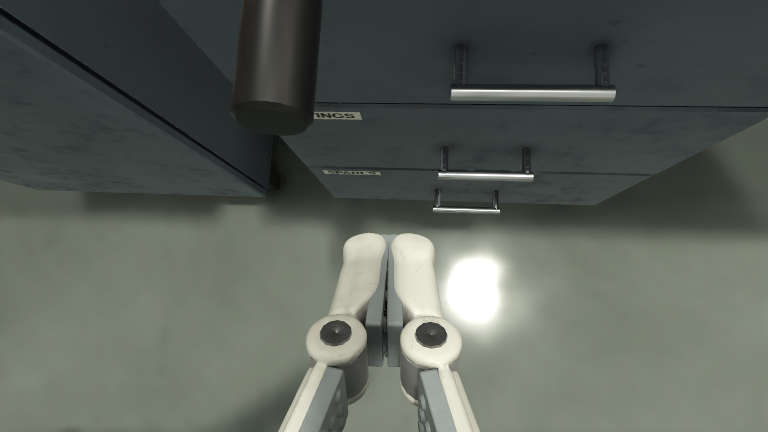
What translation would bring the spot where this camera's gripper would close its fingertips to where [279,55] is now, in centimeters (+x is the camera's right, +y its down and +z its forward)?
(-2.8, -5.8, -0.7)

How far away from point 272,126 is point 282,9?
3.0 cm

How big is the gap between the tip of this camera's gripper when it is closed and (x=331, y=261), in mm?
884

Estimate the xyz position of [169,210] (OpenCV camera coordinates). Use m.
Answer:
(-0.509, -0.013, 1.043)

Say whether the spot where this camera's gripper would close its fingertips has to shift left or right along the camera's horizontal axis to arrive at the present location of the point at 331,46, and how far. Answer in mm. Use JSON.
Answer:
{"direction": "left", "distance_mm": 41}

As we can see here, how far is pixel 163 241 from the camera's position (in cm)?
103.1

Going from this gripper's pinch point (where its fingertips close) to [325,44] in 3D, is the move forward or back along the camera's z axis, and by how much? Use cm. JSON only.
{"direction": "forward", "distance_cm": 21.4}

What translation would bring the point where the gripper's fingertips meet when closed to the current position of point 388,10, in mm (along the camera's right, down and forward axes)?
(2, -152, 170)

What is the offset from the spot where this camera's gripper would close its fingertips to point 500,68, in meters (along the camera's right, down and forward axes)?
(0.093, -0.136, 0.236)

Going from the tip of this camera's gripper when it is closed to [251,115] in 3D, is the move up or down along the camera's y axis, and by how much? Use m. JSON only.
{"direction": "up", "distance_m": 0.043}

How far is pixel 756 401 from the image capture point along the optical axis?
2.862ft

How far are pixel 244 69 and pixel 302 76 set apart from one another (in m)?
0.015

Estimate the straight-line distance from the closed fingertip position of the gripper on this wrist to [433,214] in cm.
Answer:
87.8

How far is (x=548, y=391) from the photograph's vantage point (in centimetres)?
90.7

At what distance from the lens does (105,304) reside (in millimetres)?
1016

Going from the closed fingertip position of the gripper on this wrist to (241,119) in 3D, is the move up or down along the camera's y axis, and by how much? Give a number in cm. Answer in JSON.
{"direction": "up", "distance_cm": 4.3}

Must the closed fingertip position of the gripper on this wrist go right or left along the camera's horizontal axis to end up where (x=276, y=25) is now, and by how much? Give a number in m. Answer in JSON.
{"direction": "left", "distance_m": 0.029}

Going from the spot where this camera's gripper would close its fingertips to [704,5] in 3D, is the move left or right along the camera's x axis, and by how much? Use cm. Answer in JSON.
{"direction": "right", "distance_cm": 19.5}

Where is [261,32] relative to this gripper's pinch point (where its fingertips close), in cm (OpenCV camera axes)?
(-3.2, -6.4, -0.7)

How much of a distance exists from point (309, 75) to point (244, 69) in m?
0.017
